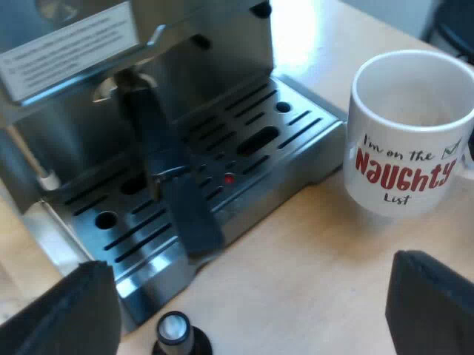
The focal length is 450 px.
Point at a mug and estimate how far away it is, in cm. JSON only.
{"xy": [407, 140], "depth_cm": 29.2}
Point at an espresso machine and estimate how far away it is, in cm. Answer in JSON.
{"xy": [185, 66], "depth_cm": 42.4}
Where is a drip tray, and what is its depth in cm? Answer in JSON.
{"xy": [296, 129], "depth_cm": 45.7}
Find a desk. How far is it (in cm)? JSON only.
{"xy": [311, 251], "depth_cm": 43.2}
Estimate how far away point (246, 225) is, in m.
0.421
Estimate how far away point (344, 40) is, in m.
0.663
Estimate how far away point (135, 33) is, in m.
0.234
